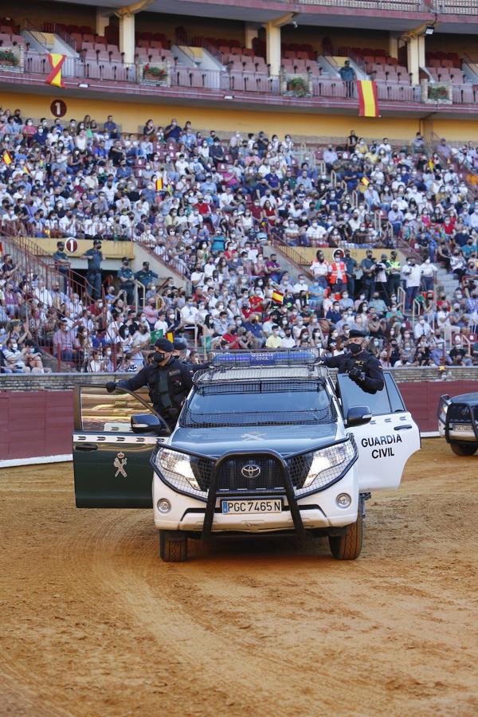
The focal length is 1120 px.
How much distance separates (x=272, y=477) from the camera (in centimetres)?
930

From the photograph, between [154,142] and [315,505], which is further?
[154,142]

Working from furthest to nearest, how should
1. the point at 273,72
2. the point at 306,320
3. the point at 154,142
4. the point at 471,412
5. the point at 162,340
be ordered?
the point at 273,72, the point at 154,142, the point at 306,320, the point at 471,412, the point at 162,340

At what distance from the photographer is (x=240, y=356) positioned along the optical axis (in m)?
11.7

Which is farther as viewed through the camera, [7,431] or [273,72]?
[273,72]

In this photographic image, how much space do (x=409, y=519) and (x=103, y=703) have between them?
738cm

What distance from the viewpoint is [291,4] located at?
4222 cm

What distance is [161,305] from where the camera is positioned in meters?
26.9

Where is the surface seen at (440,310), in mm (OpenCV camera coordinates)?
(5337, -1279, 29828)

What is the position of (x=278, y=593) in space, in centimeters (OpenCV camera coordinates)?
(30, 177, 846)

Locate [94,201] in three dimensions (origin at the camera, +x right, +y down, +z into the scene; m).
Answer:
(-3.85, -4.19, 29.95)

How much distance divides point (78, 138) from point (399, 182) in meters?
11.3

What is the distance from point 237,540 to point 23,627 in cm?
396

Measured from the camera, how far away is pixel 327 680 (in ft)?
20.0

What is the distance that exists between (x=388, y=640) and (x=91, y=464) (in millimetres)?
4311

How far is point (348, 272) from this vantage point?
3209 cm

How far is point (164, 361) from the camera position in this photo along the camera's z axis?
11.6m

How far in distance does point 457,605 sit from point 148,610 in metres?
2.20

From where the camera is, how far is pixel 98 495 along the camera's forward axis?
34.5ft

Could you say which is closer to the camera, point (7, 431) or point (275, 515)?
point (275, 515)

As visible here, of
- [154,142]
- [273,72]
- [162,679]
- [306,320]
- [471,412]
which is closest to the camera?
[162,679]

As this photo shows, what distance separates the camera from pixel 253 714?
5.55 metres

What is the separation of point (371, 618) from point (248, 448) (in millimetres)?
2230
